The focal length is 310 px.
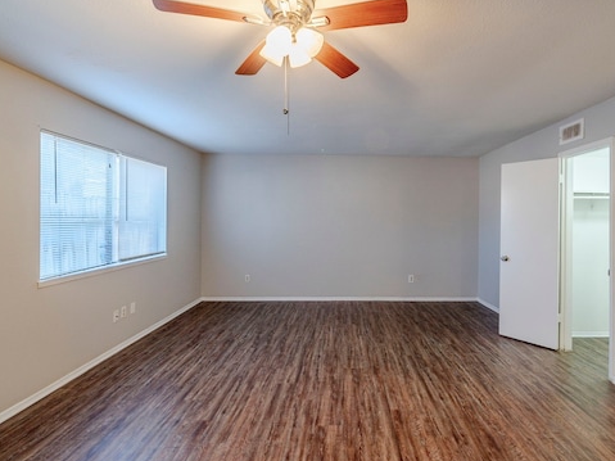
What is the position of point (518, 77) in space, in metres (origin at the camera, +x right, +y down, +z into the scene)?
(1.56, -1.13, 2.01)

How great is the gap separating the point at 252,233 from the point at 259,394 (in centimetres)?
317

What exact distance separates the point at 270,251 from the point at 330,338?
2157 millimetres

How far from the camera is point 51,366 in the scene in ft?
9.36

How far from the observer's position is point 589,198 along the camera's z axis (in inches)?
125

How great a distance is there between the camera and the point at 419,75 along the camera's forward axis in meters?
2.09

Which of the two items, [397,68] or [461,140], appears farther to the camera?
[461,140]

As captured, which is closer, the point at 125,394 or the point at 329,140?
the point at 125,394

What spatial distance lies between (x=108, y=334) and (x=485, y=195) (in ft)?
17.7

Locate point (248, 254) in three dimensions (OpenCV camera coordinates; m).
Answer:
(-0.95, 0.40, 5.47)

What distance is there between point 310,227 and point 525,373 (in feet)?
11.8

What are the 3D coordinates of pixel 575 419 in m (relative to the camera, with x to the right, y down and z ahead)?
(1.93, 1.35, 2.01)

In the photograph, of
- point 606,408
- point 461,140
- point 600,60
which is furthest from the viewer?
point 461,140

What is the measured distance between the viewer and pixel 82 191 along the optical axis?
317 centimetres

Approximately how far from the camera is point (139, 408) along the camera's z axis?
2.53m

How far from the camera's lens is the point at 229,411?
242 centimetres

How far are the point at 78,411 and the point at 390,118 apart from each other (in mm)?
3613

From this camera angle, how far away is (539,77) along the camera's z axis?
1.99 m

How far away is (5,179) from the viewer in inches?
97.3

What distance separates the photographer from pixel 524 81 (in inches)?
81.4

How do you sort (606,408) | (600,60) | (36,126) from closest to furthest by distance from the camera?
1. (600,60)
2. (606,408)
3. (36,126)

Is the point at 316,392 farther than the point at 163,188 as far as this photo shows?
No

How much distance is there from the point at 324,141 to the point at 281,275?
7.91 ft
